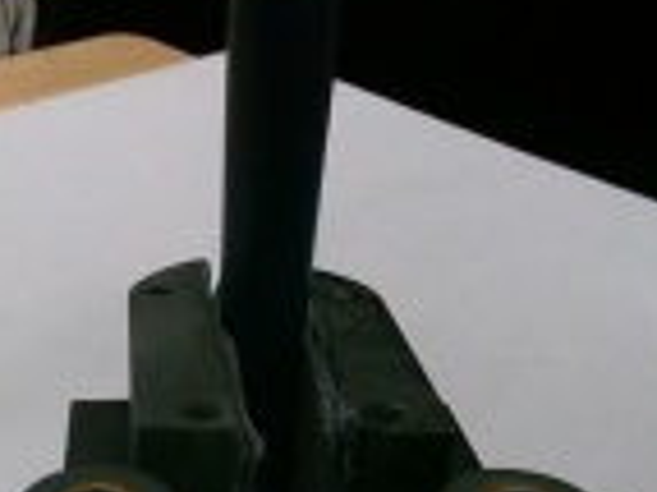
What's the spatial distance between the brush at (273, 131) and point (333, 282)? Roughly is fine.
3 cm
How far do you reckon point (259, 264) is from point (631, 411)? Roughly is fine.
32 cm
Which is more close to camera, the brush at (273, 131) or point (333, 282)?
The brush at (273, 131)
Estimate the distance between the camera and point (631, 411). Roughly is fine.
38 cm
How much distance lies between point (553, 209) and point (411, 218), point to point? Roughly is fine.
9 cm
